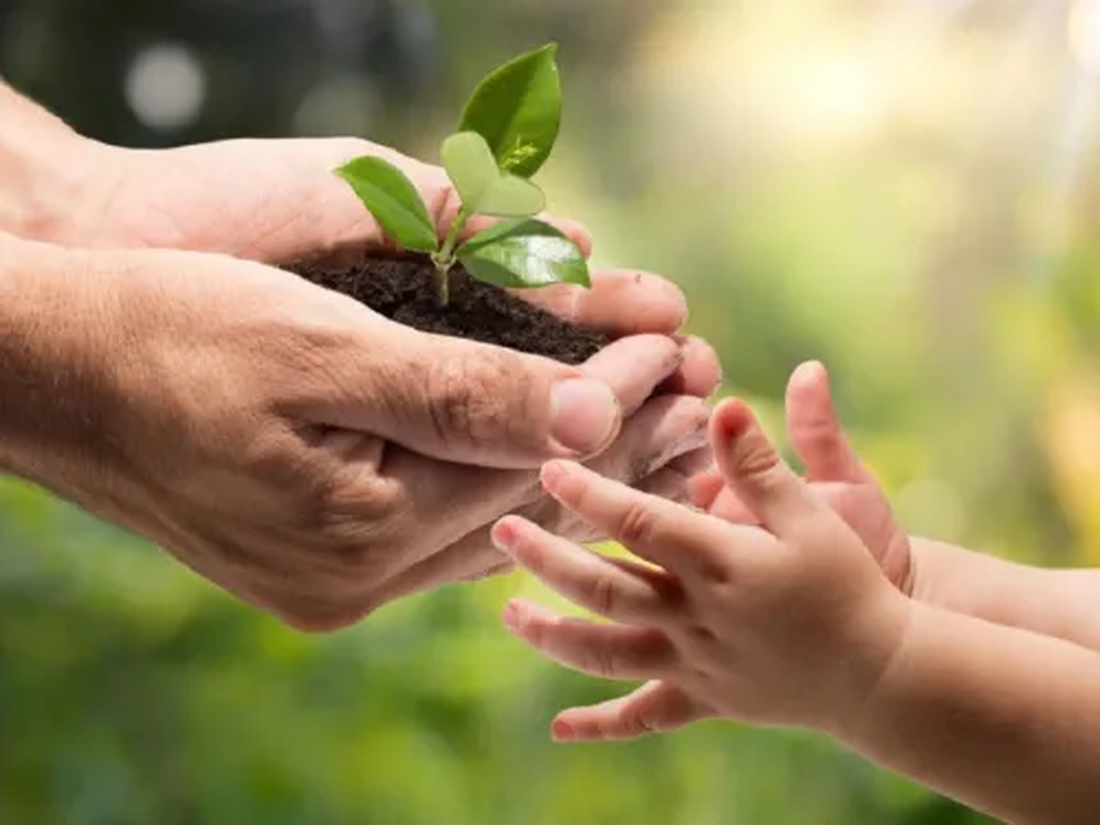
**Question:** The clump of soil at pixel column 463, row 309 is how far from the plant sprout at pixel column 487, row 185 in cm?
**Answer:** Approx. 3.7 cm.

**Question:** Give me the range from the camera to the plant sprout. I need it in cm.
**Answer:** Approx. 58.3 cm.

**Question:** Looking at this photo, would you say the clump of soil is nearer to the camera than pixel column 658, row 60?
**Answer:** Yes.

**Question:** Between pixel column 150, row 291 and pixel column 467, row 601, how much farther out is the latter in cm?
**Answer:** Approx. 27.2 cm.

